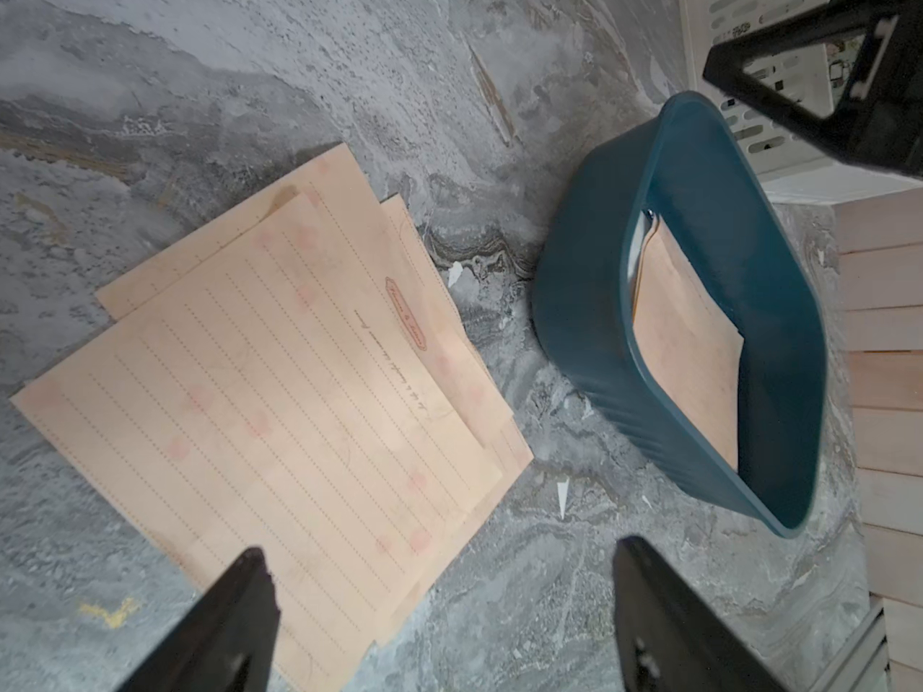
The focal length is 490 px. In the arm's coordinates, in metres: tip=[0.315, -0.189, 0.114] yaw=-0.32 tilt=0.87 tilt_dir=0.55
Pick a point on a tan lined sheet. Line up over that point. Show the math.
Tan lined sheet: pixel (252, 414)
Going straight down, the gripper lands at: (276, 472)
Offset right in the image ≈ -0.010 m
Offset up in the image ≈ 0.020 m
Image right, in the arm's axes = (cos(yaw), sin(yaw)) = (cos(-0.32), sin(-0.32)) = (0.949, -0.315)
Image up, in the arm's axes = (-sin(yaw), cos(yaw)) = (0.315, 0.949)
Move = offset right · image right + offset up · image up = -0.010 · (0.949, -0.315) + 0.020 · (0.315, 0.949) = (-0.003, 0.022) m
New position = tip + move = (0.315, -0.189) + (-0.003, 0.022) = (0.312, -0.167) m
Length of the move = √((-0.003)² + 0.022²) = 0.022 m
Lined up before moving (within 0.02 m)? 0.022 ≥ 0.02, so no
